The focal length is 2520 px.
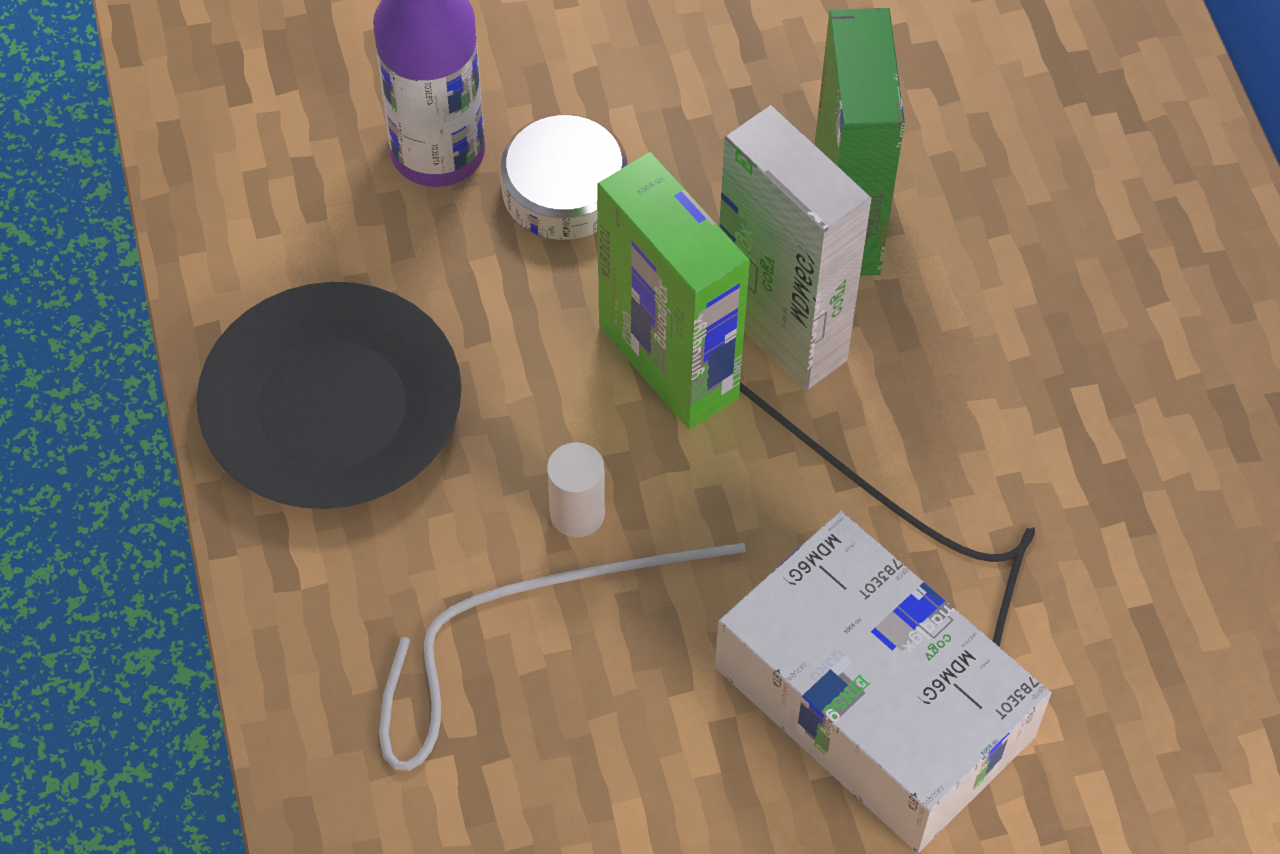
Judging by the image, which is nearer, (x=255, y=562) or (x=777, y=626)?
(x=777, y=626)

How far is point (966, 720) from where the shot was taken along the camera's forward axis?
144.5cm

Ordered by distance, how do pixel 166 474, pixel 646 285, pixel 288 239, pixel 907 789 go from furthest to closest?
pixel 166 474
pixel 288 239
pixel 646 285
pixel 907 789

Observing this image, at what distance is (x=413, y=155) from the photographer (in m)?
1.69

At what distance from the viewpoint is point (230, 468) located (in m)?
1.58

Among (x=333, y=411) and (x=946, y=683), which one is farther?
(x=333, y=411)

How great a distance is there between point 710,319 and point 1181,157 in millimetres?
410

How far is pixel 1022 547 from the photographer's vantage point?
5.155 ft

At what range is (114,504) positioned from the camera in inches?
91.22

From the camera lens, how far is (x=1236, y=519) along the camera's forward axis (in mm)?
1588

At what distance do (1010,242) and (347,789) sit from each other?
57.7 centimetres

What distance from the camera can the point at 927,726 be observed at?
144.3cm

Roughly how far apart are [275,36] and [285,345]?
0.860 feet

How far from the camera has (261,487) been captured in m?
1.57

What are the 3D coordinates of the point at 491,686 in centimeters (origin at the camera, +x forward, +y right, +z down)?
(152.7, -9.0, 15.8)

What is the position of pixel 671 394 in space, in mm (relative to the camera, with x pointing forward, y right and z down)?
(1608, 20, -21)

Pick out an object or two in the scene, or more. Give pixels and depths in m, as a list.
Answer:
- cylinder (576, 489): 1.528 m
- plate (329, 395): 1.624 m

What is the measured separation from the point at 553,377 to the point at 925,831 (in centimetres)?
39.4
